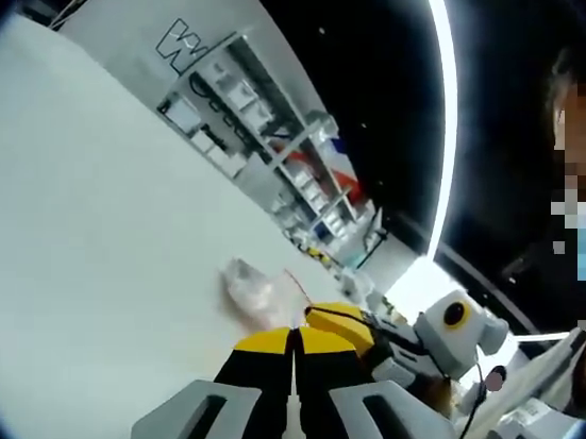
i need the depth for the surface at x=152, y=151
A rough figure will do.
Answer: 34 cm
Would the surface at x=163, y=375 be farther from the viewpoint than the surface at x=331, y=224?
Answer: No
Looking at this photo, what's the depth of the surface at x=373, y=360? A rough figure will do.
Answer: 13 cm
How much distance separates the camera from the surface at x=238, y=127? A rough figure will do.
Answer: 281 cm
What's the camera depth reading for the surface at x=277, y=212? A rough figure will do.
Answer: 352 cm
